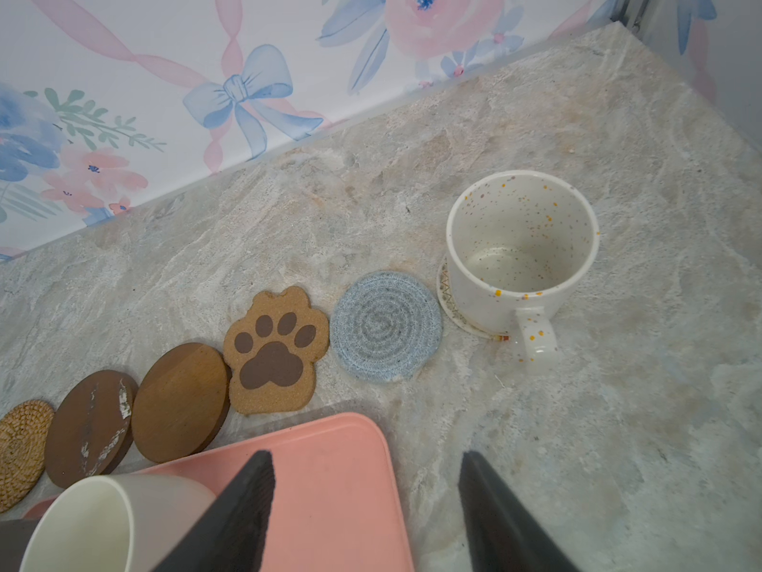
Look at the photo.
Compute the distance between the fingertips and the speckled mug at (521, 248).

25.0 centimeters

